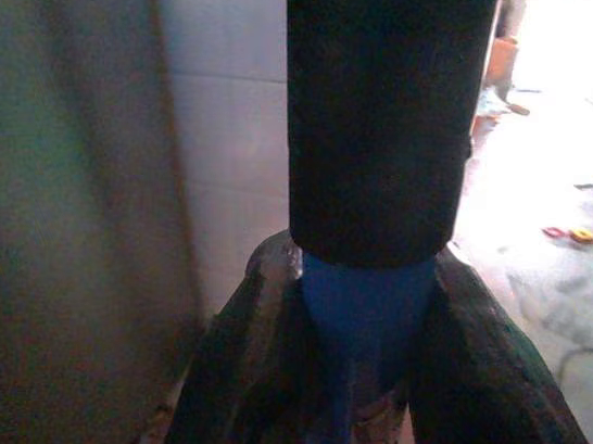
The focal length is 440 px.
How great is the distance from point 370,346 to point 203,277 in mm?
1012

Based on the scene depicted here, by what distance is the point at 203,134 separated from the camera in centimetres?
89.9

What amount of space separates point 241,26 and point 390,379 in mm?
801

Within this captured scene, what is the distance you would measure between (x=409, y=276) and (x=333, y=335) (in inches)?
0.61

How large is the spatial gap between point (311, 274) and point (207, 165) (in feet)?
2.910

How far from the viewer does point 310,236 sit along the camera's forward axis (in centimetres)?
6.6

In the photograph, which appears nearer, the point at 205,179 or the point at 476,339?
the point at 476,339

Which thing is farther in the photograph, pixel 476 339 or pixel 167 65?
pixel 167 65

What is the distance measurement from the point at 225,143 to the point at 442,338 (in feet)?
2.821

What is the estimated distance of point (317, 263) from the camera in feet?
0.213

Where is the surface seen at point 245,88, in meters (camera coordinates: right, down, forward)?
(-0.094, -0.250, 0.825)

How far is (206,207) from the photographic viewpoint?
97.0cm

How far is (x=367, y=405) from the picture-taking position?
0.079m

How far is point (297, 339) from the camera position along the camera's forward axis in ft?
0.200

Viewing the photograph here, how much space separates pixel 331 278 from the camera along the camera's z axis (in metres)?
0.064

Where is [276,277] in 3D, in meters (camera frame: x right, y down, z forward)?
(-0.003, 0.009, 0.071)

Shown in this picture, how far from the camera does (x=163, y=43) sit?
0.809 m

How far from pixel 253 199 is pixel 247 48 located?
294 millimetres

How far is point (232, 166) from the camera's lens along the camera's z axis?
35.69 inches

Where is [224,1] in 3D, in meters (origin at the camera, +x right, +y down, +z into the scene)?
(-0.125, -0.384, 0.769)
